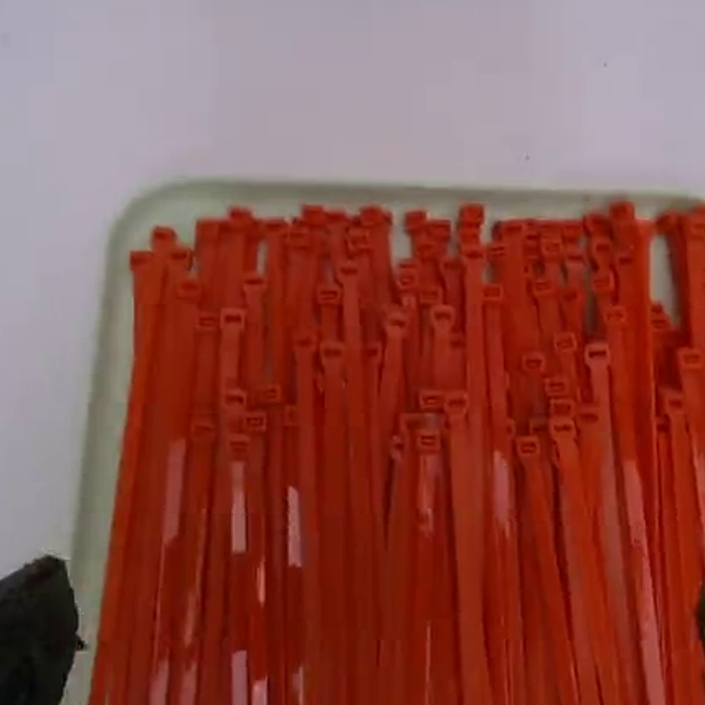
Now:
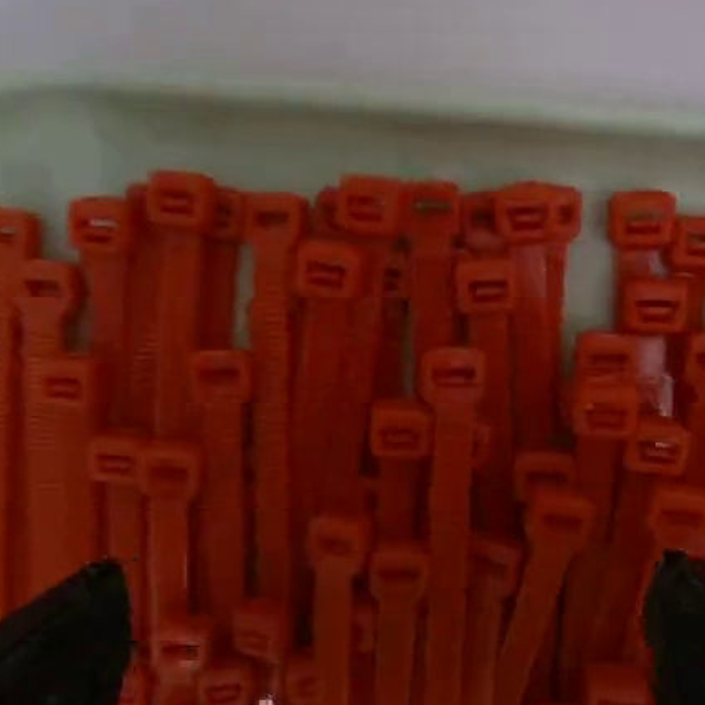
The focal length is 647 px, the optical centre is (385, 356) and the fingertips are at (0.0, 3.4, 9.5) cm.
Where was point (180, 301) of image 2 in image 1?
[237, 258]
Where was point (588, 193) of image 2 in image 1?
[397, 214]
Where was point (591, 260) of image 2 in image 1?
[402, 238]
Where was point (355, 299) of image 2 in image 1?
[308, 250]
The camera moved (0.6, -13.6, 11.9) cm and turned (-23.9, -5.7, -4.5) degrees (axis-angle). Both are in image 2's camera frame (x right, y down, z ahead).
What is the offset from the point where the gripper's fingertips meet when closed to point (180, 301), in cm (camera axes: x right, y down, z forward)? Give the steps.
In image 1: (237, 258)
Lens distortion: small
Without the rotation = (237, 258) rotated by (23.9, 5.7, 4.5) degrees = (306, -63)
Shift in y = -63 - 301 = -364 px
Pixels from centre = -63 - 356 = -419 px
Depth = (focal length * move down - pixels from centre * move ahead) / shift = (647 * (-13.6) - (-419) * 11.9) / (-364) = (-8799.2 - (-4986.1)) / (-364) = -3813.1 / (-364) = 10.5 cm
Right of the camera = (x - centre x) * depth / focal length = (180 - 385) * 10.5 / 647 = -3.3 cm
Down from the camera = (y - centre y) * depth / focal length = (301 - 356) * 10.5 / 647 = -0.9 cm
Offset = (right, down, depth) - fingertips = (-3.3, -0.9, 10.5) - (0.0, 3.4, 9.5) = (-3.3, -4.3, 1.0) cm
Between the fingers? no
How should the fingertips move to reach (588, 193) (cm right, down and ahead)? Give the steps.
In image 1: (397, 214)
Lens distortion: small
Without the rotation = (397, 214) rotated by (23.9, 5.7, 4.5) degrees = (498, -117)
Shift in y = -117 - 193 = -310 px
Pixels from centre = -117 - 356 = -473 px
Depth = (focal length * move down - pixels from centre * move ahead) / shift = (647 * (-13.6) - (-473) * 11.9) / (-310) = (-8799.2 - (-5628.7)) / (-310) = -3170.5 / (-310) = 10.2 cm
Right of the camera = (x - centre x) * depth / focal length = (588 - 385) * 10.2 / 647 = 3.2 cm
Down from the camera = (y - centre y) * depth / focal length = (193 - 356) * 10.2 / 647 = -2.6 cm
Offset = (right, down, depth) - fingertips = (3.2, -2.6, 10.2) - (0.0, 3.4, 9.5) = (3.2, -6.0, 0.7) cm
Between the fingers? no
